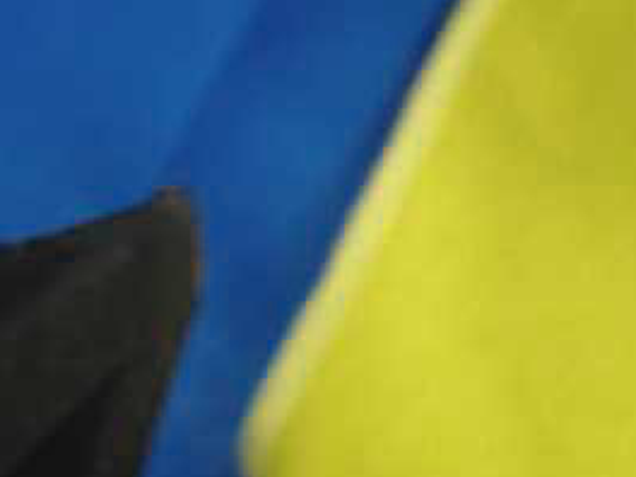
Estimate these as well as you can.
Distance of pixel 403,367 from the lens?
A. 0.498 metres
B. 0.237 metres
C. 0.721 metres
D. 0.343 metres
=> B. 0.237 metres
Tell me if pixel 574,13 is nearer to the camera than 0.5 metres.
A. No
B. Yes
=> B. Yes
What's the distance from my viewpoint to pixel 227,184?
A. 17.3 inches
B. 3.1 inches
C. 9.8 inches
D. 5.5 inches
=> C. 9.8 inches
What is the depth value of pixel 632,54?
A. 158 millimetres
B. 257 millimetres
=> B. 257 millimetres
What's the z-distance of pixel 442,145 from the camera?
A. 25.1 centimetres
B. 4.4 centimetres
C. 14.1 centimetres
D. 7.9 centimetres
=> A. 25.1 centimetres
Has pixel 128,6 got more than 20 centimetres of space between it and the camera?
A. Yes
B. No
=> A. Yes
